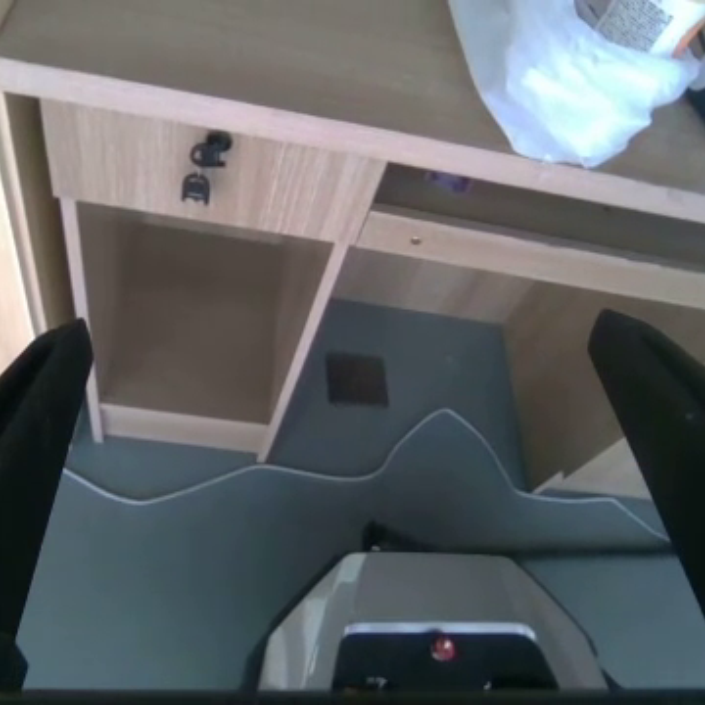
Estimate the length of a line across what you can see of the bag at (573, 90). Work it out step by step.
True span ≈ 17.8 cm
Opposite edges: (458, 36), (648, 125)
Apparent span = √((648 − 458)² + (125 − 36)²) = 210 px
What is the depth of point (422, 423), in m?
1.20
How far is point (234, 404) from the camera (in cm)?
101.4
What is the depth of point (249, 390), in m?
1.03
